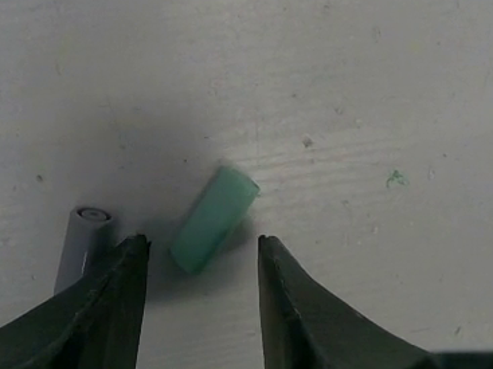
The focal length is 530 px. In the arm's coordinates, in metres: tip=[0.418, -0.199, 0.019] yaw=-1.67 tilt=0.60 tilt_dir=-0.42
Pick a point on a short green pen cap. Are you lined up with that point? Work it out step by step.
Short green pen cap: at (214, 218)
Where the gripper would land if lowered straight down: (204, 239)
Error right in the picture ≈ 0.002 m
Error up in the picture ≈ 0.007 m
Picture right, in the arm's axes = (cos(yaw), sin(yaw)) = (cos(-1.67), sin(-1.67)) = (-0.099, -0.995)
Picture up, in the arm's axes = (-sin(yaw), cos(yaw)) = (0.995, -0.099)
Move = error right * picture right + error up * picture up = 0.002 * (-0.099, -0.995) + 0.007 * (0.995, -0.099) = (0.007, -0.003) m
New position = tip + move = (0.418, -0.199) + (0.007, -0.003) = (0.425, -0.202) m
Distance to move = sqrt(0.007^2 + (-0.003)^2) = 0.008 m
Lined up (within 0.02 m)? 0.008 < 0.02, so yes
